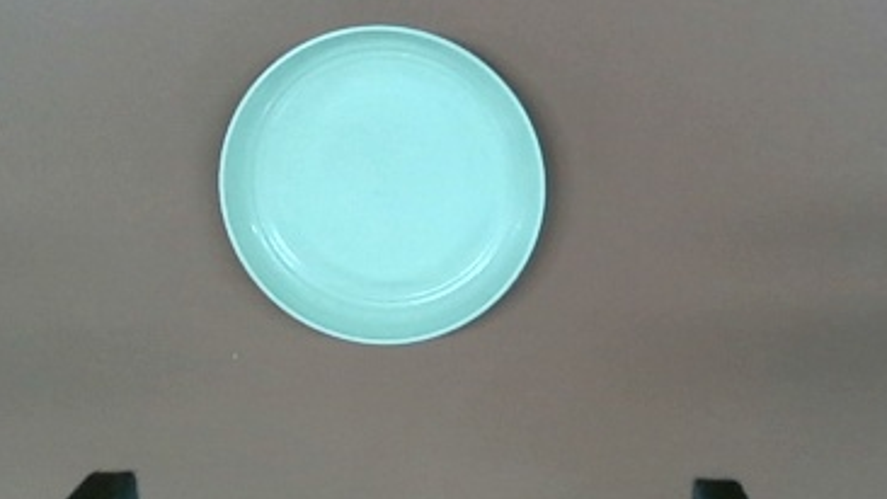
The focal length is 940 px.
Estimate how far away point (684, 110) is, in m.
0.583
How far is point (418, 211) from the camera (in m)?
0.593
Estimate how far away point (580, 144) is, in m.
0.588
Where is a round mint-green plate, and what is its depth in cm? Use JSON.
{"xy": [379, 153], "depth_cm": 58.7}
